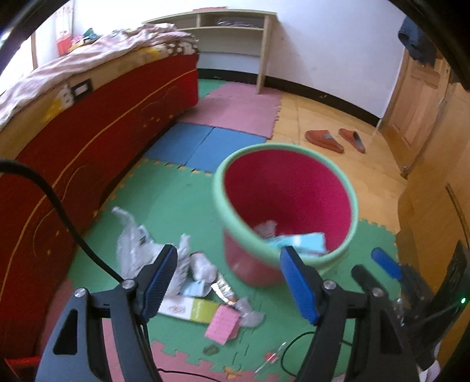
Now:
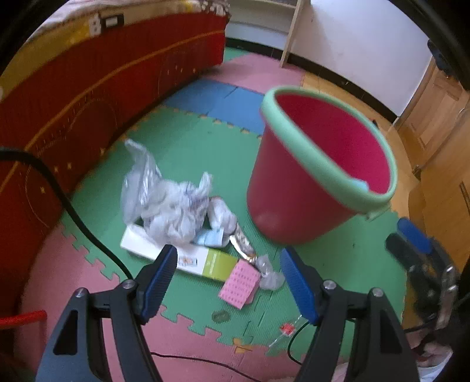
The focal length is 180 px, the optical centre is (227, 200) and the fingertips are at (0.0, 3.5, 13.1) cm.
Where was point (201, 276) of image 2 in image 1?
[189, 320]
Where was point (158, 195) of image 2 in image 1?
[146, 259]
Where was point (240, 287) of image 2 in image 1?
[222, 328]
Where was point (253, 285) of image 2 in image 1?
[234, 325]
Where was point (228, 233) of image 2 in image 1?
[209, 282]
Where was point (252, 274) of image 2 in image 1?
[231, 316]
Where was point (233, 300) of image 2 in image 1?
[216, 338]
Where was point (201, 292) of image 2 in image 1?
[191, 333]
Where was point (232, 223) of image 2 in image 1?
[212, 273]
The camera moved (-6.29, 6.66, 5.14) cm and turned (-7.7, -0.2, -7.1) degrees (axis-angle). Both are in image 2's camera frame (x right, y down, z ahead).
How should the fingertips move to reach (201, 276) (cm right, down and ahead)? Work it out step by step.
Match in image 1: (189, 320)
Lens distortion: too large to triangulate
Estimated depth: about 30.3 cm
Right of the camera: about -4.7 cm
Down from the camera: about 13.5 cm
From the fingertips = (right, down, depth) - fingertips = (-4.7, 13.5, 30.3) - (0.0, 3.5, 13.1) = (-4.7, 10.0, 17.2) cm
Between the fingers? no
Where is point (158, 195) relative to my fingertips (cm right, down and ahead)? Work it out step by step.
Match in image 1: (146, 259)
Lens distortion: too large to triangulate
Estimated depth: about 31.8 cm
Right of the camera: about -12.8 cm
Down from the camera: about -1.0 cm
From the fingertips = (right, down, depth) - fingertips = (-12.8, -1.0, 31.8) - (0.0, 3.5, 13.1) = (-12.8, -4.5, 18.7) cm
Between the fingers? no
